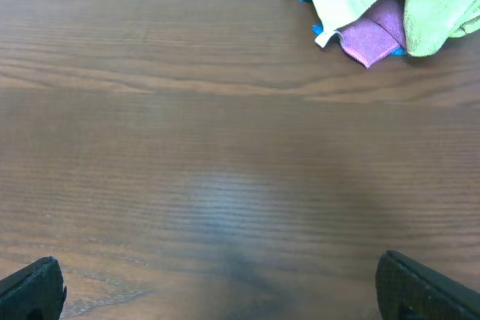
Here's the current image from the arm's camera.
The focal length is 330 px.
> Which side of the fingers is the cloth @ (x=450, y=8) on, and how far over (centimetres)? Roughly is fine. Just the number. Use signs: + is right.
21
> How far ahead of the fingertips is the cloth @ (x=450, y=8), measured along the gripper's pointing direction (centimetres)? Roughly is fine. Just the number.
24
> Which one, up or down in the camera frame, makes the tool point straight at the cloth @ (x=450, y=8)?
up
